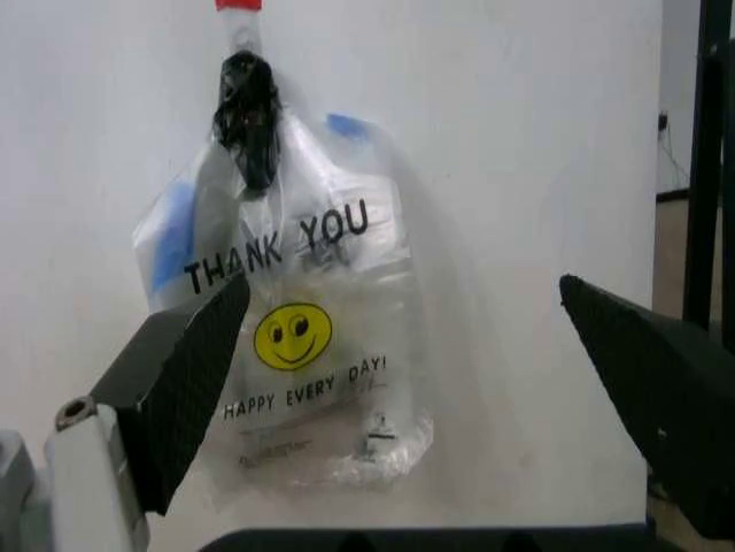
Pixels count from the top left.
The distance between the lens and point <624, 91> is 18 inches.
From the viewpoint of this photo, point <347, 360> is 19 inches away.
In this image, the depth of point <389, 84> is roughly 19 inches.
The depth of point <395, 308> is 17 inches.
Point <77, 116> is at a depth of 19 inches.
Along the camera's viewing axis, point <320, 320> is 19 inches out.
